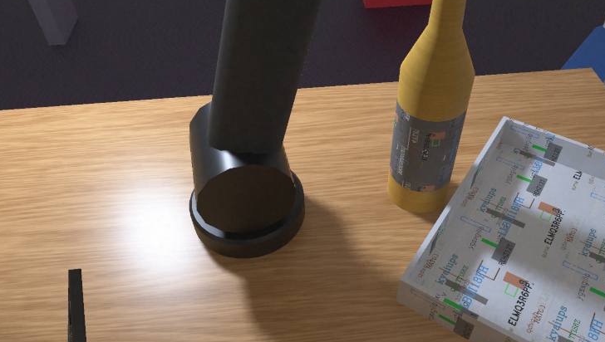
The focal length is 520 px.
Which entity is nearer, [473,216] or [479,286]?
[479,286]

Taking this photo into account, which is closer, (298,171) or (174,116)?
(298,171)

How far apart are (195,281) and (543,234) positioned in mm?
409

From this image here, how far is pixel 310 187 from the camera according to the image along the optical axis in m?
0.68

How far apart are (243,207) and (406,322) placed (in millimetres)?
211

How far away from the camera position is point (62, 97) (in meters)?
2.25

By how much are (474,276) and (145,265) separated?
1.238 ft

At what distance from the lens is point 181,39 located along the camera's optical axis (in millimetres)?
2533

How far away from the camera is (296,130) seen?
0.76 meters

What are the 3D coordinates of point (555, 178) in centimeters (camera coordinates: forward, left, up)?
(66.5, -32.8, -1.0)

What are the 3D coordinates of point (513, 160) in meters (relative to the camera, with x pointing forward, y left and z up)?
(0.691, -0.284, 0.014)

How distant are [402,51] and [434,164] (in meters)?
1.91

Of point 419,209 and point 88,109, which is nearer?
point 419,209

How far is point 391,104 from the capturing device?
789 millimetres

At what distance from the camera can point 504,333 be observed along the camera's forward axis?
48.2 cm

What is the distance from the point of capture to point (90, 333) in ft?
1.80

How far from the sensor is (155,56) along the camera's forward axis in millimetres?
2442

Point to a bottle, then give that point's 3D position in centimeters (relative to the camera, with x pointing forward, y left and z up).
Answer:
[431, 104], at (51.7, -13.0, 6.7)
